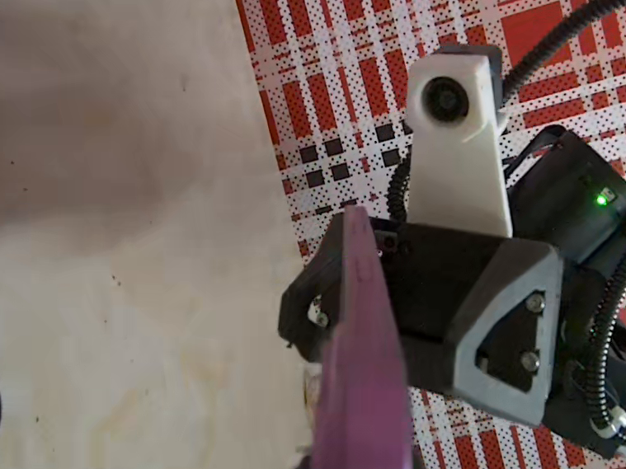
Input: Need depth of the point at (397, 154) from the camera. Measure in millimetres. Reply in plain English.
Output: The point at (397, 154) is at a depth of 685mm.
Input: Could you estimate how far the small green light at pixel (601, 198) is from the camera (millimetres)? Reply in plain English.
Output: Measured from the camera, the small green light at pixel (601, 198) is 280mm away.
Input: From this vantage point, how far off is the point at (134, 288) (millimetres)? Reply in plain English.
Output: Looking through the camera, the point at (134, 288) is about 330mm away.
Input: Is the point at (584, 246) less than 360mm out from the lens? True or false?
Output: true
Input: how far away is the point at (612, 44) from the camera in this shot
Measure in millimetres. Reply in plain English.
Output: The distance from the camera to the point at (612, 44) is 607mm.
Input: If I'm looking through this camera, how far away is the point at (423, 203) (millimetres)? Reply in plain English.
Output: The point at (423, 203) lies at roughly 254mm from the camera.
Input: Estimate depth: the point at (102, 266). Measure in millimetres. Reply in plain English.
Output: The point at (102, 266) is at a depth of 304mm.
